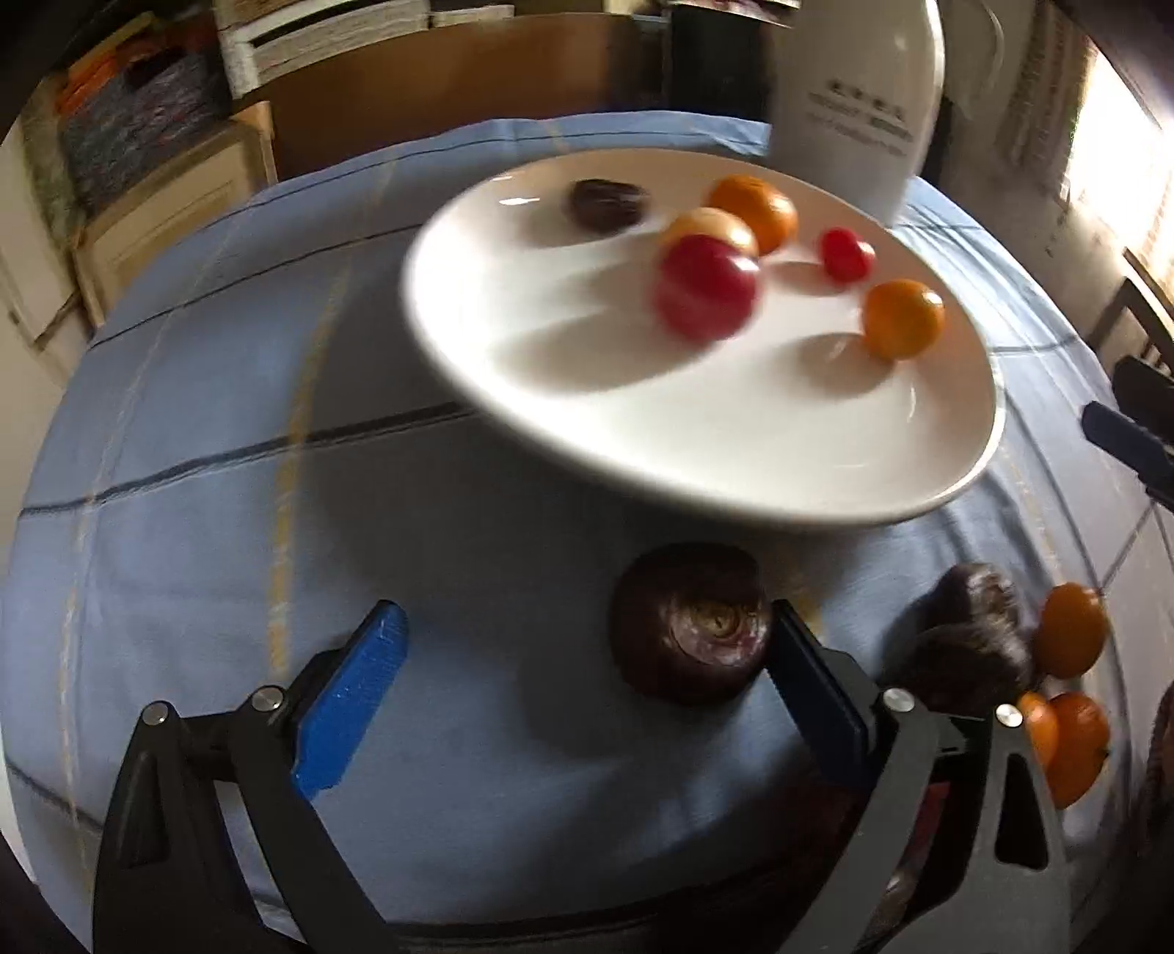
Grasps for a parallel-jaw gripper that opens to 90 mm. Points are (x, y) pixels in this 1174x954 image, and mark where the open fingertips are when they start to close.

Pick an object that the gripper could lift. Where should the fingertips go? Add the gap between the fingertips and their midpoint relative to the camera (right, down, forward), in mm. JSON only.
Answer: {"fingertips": [[634, 293], [765, 340]], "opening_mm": 54, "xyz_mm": [45, -64, 158]}

